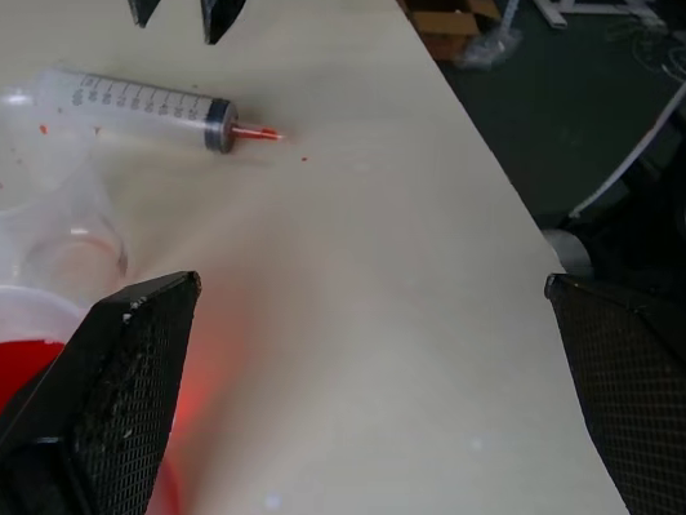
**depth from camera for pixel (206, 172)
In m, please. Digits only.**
0.323

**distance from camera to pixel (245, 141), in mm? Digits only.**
344

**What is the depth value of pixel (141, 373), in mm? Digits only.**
70

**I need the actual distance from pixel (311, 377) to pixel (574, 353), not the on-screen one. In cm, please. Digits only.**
17.0

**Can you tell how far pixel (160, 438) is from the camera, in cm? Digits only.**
7.6

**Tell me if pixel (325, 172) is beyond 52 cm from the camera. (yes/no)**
No.

